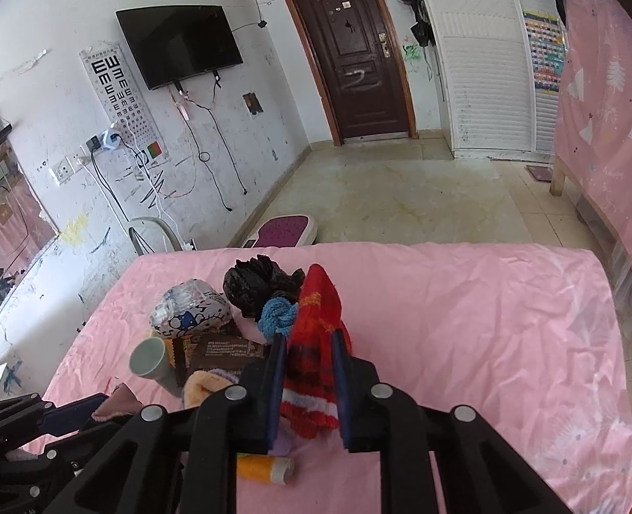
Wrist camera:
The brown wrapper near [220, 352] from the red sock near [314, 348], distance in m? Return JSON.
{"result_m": 0.09}

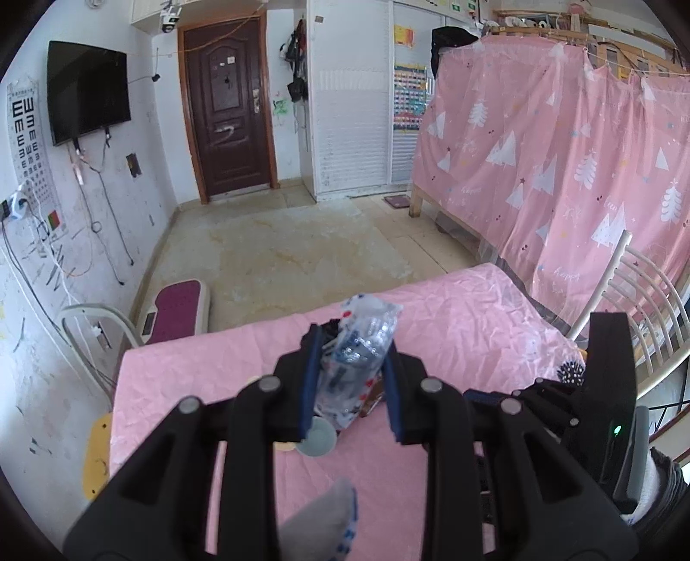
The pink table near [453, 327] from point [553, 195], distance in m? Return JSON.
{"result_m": 1.19}

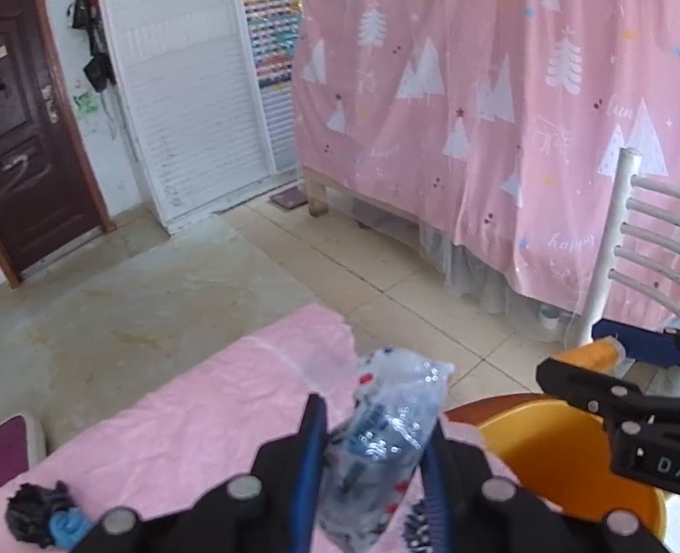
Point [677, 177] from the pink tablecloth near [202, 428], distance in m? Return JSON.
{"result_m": 1.15}

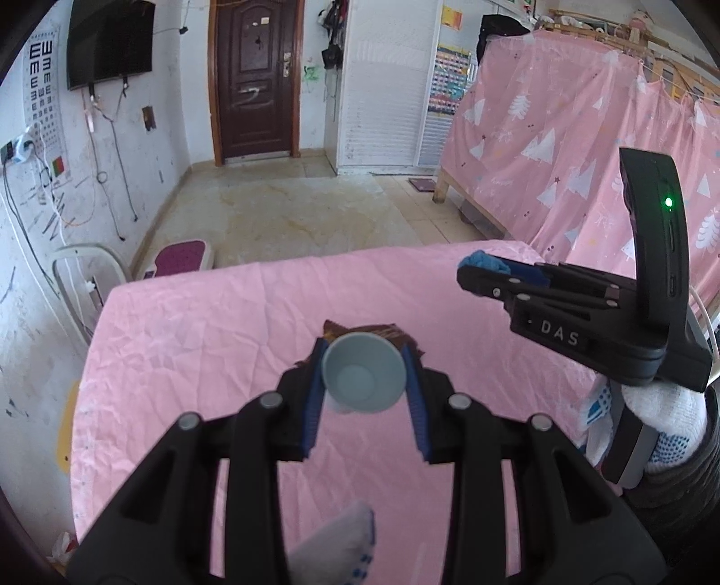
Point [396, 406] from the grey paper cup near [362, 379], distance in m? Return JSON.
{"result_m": 0.11}

